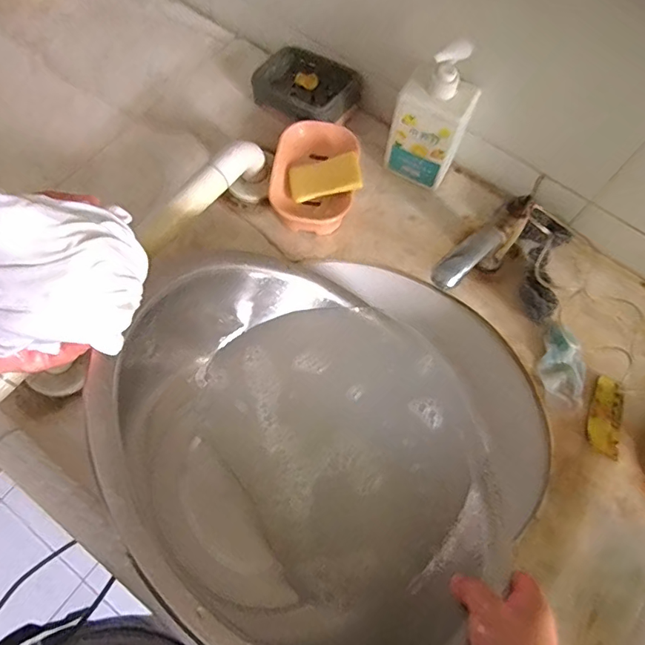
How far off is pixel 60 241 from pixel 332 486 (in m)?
0.34

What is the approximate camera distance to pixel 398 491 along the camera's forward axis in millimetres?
451

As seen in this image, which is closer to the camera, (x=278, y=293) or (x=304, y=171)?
(x=278, y=293)

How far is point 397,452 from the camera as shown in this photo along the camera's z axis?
1.525 feet

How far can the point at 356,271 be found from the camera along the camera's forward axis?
59.3cm

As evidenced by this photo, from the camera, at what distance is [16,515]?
593mm

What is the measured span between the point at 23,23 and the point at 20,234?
0.75m

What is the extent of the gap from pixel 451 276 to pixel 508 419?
22.9 centimetres

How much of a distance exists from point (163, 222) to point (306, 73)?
0.31 meters

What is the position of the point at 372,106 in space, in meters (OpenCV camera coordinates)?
(0.067, -0.289, 0.644)

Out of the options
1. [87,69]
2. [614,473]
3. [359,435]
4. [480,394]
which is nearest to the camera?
[359,435]

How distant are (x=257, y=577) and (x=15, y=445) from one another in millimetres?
241

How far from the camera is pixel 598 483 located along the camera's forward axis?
509 mm

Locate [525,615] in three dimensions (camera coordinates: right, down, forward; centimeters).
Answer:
(13.2, 19.0, 31.3)

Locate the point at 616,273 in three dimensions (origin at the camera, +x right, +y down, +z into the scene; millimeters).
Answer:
(365, -61, 599)

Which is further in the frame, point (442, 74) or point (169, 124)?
point (169, 124)

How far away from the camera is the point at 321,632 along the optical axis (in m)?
0.39

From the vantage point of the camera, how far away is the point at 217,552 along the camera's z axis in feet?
1.29

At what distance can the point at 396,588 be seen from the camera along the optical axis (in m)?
0.41

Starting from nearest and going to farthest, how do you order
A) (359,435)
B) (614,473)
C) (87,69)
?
(359,435), (614,473), (87,69)

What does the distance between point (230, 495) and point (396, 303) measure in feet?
1.01

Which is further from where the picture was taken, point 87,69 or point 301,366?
point 87,69

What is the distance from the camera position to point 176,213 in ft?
1.71
